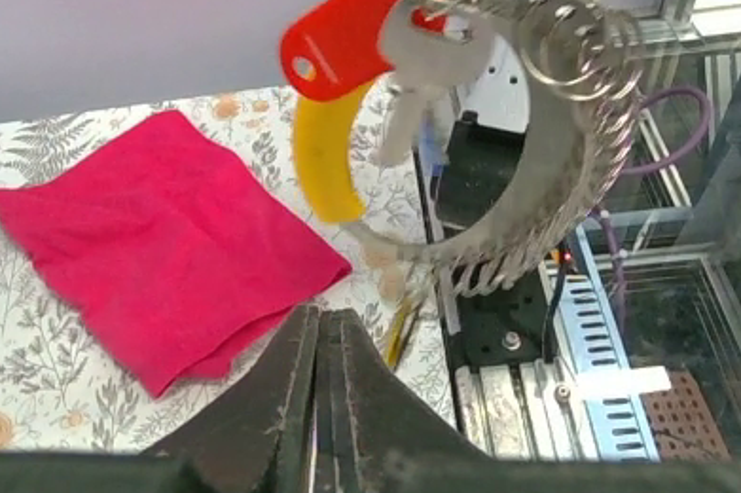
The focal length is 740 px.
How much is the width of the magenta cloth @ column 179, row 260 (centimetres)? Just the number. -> 20.3
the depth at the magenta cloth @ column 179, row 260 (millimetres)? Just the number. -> 632
